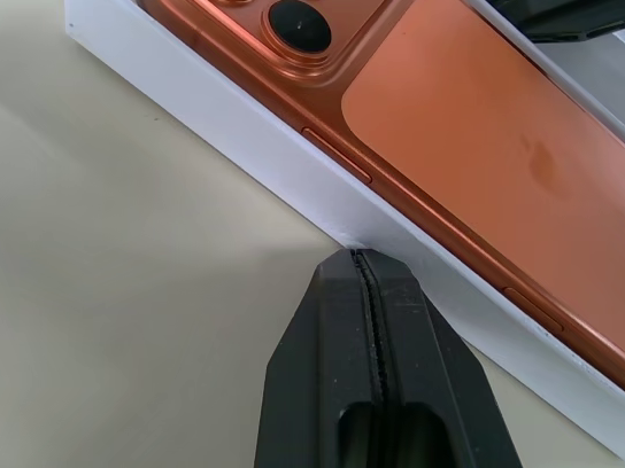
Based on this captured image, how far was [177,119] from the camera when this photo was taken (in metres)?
0.098

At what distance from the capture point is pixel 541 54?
127 mm

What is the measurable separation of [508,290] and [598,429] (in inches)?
1.80

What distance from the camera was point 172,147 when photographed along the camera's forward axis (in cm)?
9.7

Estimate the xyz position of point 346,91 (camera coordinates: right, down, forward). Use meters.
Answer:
(0.007, -0.029, 0.090)

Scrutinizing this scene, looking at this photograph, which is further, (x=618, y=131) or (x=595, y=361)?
(x=618, y=131)

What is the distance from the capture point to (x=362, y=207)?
8.8 centimetres

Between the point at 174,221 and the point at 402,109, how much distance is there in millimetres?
53

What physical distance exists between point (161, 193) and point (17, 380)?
0.042 metres

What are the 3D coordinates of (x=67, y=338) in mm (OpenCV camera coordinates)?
(-43, 18, 79)

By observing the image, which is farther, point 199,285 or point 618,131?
point 618,131

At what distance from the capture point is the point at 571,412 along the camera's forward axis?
0.105 m

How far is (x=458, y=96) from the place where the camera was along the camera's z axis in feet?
0.343

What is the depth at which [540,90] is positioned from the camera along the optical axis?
121 mm

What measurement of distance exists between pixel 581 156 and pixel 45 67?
0.130 meters

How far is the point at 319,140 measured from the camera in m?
0.086

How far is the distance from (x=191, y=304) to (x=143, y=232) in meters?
0.018

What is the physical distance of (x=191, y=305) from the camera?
0.292ft

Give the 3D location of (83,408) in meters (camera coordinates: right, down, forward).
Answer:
(-0.039, 0.030, 0.077)

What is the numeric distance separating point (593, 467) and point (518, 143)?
8.1cm
